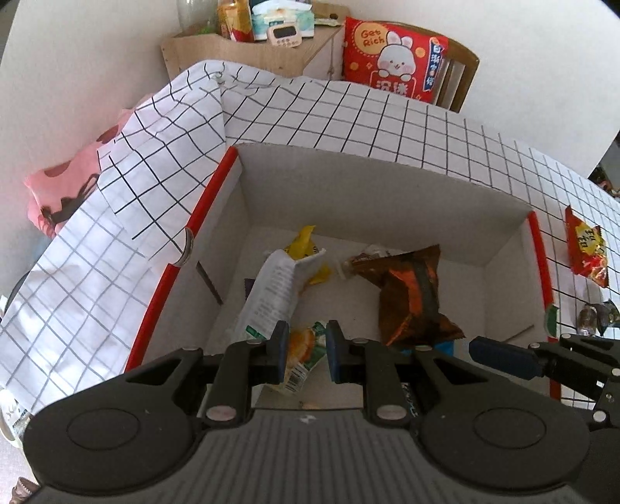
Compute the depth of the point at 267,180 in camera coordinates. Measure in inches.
10.1 inches, roughly.
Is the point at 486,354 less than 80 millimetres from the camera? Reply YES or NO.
NO
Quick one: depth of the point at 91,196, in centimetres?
30.1 centimetres.
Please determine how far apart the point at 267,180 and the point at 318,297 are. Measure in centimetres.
I get 11.8 centimetres.
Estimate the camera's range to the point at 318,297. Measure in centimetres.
Somewhere near 27.3 centimetres.
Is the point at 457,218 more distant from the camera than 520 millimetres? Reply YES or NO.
NO
